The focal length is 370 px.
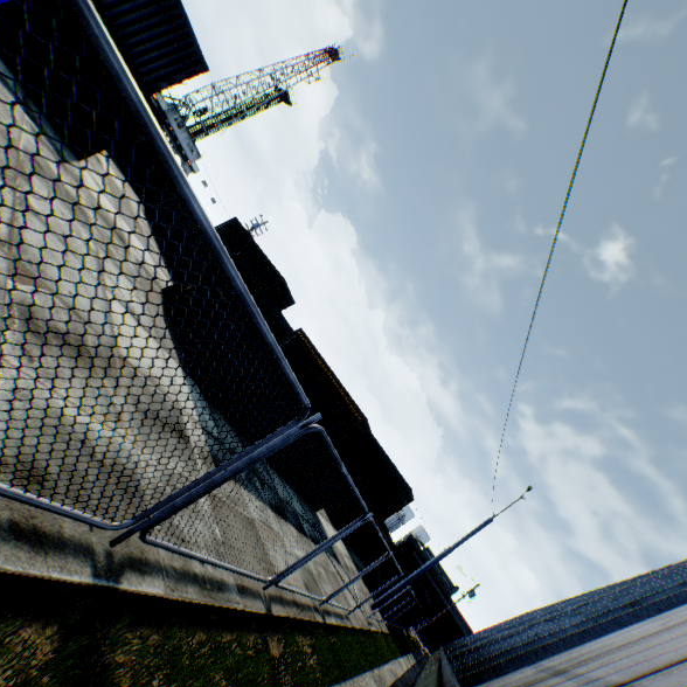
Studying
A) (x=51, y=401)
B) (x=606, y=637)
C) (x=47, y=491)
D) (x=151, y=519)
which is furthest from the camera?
(x=606, y=637)

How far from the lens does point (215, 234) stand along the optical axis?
2059 millimetres

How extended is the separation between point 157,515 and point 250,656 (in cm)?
284

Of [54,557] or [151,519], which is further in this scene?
[151,519]

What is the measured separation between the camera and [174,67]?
15.7 m

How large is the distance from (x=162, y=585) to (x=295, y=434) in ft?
6.74

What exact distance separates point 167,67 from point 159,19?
57.7 inches

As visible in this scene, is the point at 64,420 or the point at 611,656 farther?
the point at 64,420

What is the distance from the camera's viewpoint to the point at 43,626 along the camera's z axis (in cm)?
251

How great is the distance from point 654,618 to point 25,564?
6.04m

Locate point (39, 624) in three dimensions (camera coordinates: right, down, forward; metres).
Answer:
(-2.09, 1.93, 2.48)

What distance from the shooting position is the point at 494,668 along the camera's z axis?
172 inches

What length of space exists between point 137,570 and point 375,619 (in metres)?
18.1

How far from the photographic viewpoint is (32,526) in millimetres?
2656

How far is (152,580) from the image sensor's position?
358cm

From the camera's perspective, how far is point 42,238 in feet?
19.1

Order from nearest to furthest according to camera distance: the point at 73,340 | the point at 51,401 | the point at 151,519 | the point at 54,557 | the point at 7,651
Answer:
the point at 7,651, the point at 54,557, the point at 151,519, the point at 51,401, the point at 73,340

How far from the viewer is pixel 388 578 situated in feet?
73.1

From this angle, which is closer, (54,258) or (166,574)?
(166,574)

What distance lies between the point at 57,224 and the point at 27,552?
6.41 meters

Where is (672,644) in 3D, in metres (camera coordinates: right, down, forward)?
(2.40, 2.21, 2.68)

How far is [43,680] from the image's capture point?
7.56ft

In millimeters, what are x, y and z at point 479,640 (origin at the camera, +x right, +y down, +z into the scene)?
(4503, 9875, 12087)
